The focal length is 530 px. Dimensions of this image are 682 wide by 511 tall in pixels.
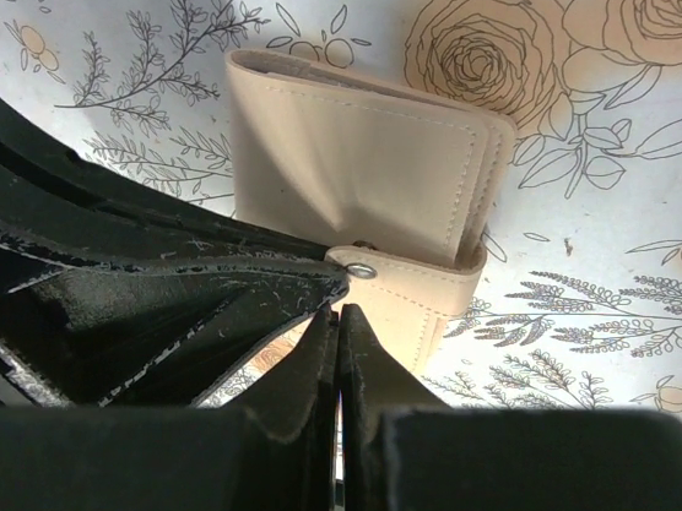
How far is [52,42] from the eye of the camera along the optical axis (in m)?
0.179

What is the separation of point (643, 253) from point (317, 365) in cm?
10.1

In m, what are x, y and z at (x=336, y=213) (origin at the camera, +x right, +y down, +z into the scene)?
(-0.001, -0.012, 0.155)

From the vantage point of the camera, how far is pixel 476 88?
13.3cm

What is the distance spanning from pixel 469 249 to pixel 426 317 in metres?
0.028

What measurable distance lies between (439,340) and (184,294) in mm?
92

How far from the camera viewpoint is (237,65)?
14.1cm

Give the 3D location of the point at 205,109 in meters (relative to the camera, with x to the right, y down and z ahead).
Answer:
(-0.044, -0.048, 0.172)

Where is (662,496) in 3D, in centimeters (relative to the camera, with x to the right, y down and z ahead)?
(1.9, 1.4, 3.0)

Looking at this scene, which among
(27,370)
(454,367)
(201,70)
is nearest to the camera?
(27,370)

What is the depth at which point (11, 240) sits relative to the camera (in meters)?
0.092

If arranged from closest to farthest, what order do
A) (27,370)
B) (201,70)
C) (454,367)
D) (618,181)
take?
(27,370) → (618,181) → (201,70) → (454,367)

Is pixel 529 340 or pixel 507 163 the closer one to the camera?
pixel 507 163

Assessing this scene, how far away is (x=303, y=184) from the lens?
0.499 feet

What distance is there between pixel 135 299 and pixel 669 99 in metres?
0.132

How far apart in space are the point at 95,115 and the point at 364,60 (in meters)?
0.111

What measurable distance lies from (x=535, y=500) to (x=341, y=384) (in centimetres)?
6.8

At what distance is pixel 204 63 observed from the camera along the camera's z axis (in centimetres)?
16.0

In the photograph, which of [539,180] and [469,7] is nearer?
[469,7]

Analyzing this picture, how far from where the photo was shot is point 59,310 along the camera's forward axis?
0.397ft

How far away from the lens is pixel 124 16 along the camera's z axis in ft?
0.526

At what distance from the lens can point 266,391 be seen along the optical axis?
8.8cm

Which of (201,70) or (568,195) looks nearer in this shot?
(568,195)
